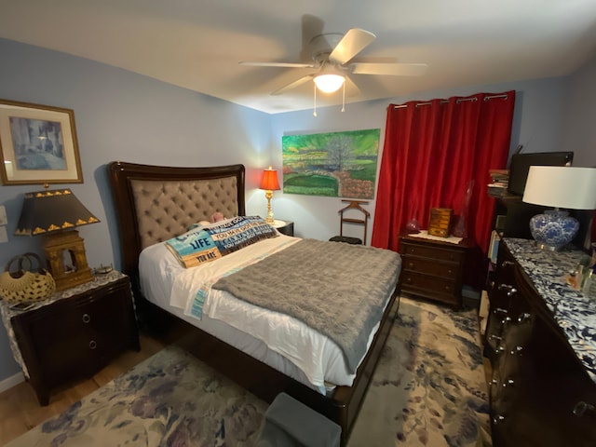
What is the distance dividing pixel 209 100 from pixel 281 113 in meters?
1.20

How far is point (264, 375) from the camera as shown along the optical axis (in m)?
1.50

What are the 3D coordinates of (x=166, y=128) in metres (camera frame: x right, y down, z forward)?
(-1.32, -0.95, 2.51)

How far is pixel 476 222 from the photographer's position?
2.71m

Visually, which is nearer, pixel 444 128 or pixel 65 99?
pixel 65 99

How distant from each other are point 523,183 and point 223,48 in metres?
2.57

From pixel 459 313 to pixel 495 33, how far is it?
7.98 feet

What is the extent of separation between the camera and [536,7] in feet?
4.23

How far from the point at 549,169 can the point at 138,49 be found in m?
2.78

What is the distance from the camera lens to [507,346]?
1354 mm

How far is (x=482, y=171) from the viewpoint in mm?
2613

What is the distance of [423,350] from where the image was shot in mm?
2125

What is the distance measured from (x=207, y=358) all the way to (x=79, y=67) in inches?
94.8

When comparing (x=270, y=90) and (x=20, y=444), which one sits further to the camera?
(x=270, y=90)

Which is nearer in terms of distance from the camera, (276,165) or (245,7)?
(245,7)

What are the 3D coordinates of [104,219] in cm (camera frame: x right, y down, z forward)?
(-166, -4, 214)

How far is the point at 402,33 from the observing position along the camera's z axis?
1546 mm

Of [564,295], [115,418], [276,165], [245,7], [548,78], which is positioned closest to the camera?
[564,295]

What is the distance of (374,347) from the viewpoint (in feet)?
5.65

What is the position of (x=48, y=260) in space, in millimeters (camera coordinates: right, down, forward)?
(-1745, 258, 1747)

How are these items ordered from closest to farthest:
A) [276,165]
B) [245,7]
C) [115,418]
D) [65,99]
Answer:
[245,7]
[115,418]
[65,99]
[276,165]

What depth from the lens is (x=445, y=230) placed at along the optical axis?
2717mm

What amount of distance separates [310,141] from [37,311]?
10.5 feet
